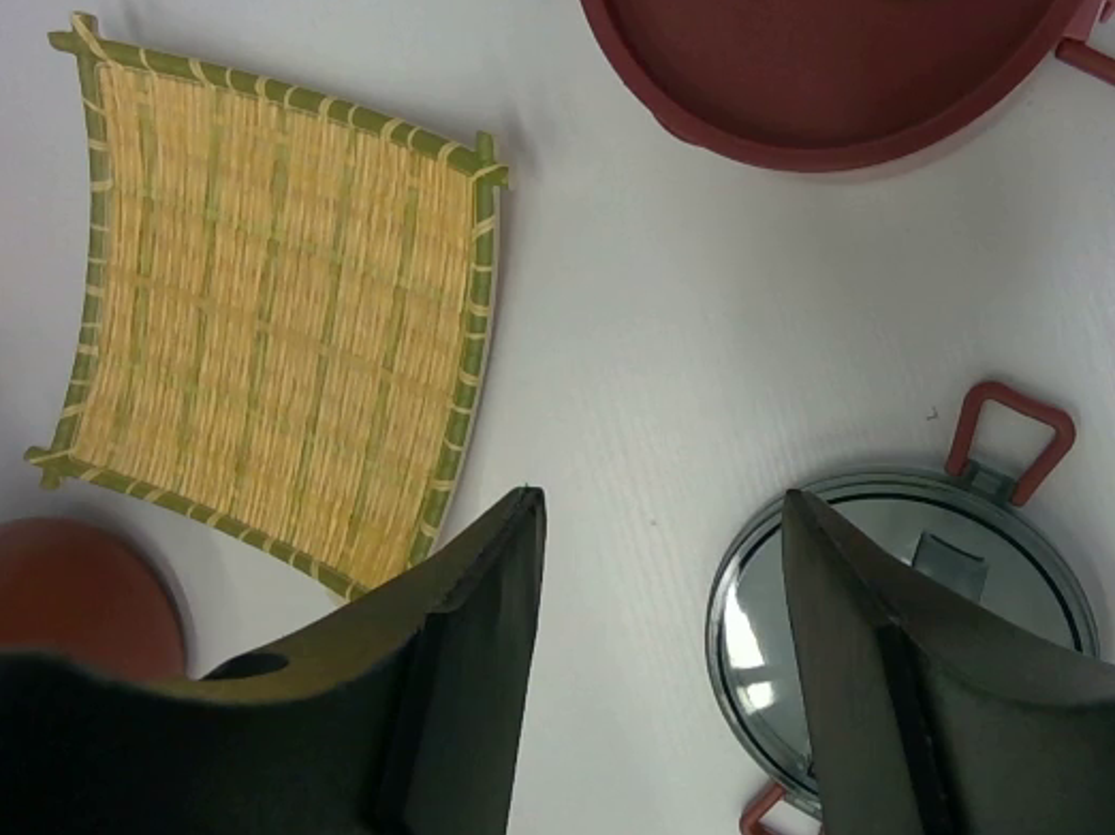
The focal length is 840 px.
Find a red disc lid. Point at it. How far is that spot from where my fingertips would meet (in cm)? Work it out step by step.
Where the fingertips would meet: pixel (660, 509), depth ≈ 14.9 cm
Red disc lid: pixel (735, 5), depth ≈ 23.5 cm
Ahead = object depth − fingertip depth = 23.5 − 14.9 = 8.6 cm
Right of the fingertips ≈ 2.0 cm
Down from the fingertips ≈ -13.1 cm
Total distance = √(ahead² + right² + down²) = √(8.6² + 2.0² + (-13.1)²) = 15.8 cm
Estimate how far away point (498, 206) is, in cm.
31.6
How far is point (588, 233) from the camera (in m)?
0.327
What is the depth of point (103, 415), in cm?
40.4
